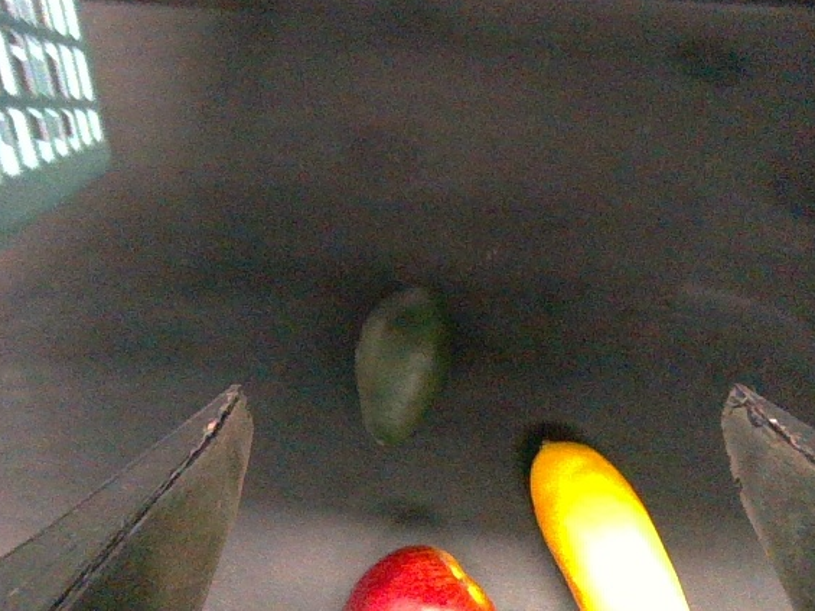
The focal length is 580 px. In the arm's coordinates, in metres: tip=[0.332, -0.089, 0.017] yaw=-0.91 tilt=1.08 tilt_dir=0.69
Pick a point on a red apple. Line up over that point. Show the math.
Red apple: at (417, 580)
Going straight down, the gripper lands at: (455, 554)
Offset right in the image ≈ -0.019 m
Offset up in the image ≈ -0.014 m
Image right, in the arm's axes = (cos(yaw), sin(yaw)) = (cos(-0.91), sin(-0.91)) = (0.614, -0.790)
Image up, in the arm's axes = (-sin(yaw), cos(yaw)) = (0.790, 0.614)
Move = offset right · image right + offset up · image up = -0.019 · (0.614, -0.790) + (-0.014) · (0.790, 0.614) = (-0.023, 0.006) m
Target = tip + move = (0.332, -0.089) + (-0.023, 0.006) = (0.309, -0.083) m
Distance to move = √((-0.023)² + 0.006²) = 0.024 m
Lined up to begin with (within 0.02 m)? 0.024 ≥ 0.02, so no
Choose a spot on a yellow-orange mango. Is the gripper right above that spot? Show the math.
Yellow-orange mango: at (602, 525)
Going straight down, the gripper lands at: (455, 554)
Offset right in the image ≈ 0.070 m
Offset up in the image ≈ 0.009 m
Image right, in the arm's axes = (cos(yaw), sin(yaw)) = (cos(-0.91), sin(-0.91)) = (0.614, -0.790)
Image up, in the arm's axes = (-sin(yaw), cos(yaw)) = (0.790, 0.614)
Move = offset right · image right + offset up · image up = 0.070 · (0.614, -0.790) + 0.009 · (0.790, 0.614) = (0.050, -0.050) m
Target = tip + move = (0.332, -0.089) + (0.050, -0.050) = (0.382, -0.139) m
Distance to move = √(0.050² + (-0.050)²) = 0.071 m
Lined up (within 0.02 m)? 0.071 ≥ 0.02, so no
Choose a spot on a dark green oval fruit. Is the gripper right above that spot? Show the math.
Dark green oval fruit: at (400, 359)
Going straight down, the gripper lands at: (455, 554)
Offset right in the image ≈ -0.031 m
Offset up in the image ≈ 0.097 m
Image right, in the arm's axes = (cos(yaw), sin(yaw)) = (cos(-0.91), sin(-0.91)) = (0.614, -0.790)
Image up, in the arm's axes = (-sin(yaw), cos(yaw)) = (0.790, 0.614)
Move = offset right · image right + offset up · image up = -0.031 · (0.614, -0.790) + 0.097 · (0.790, 0.614) = (0.058, 0.084) m
Target = tip + move = (0.332, -0.089) + (0.058, 0.084) = (0.390, -0.005) m
Distance to move = √(0.058² + 0.084²) = 0.102 m
Lined up (within 0.02 m)? 0.102 ≥ 0.02, so no
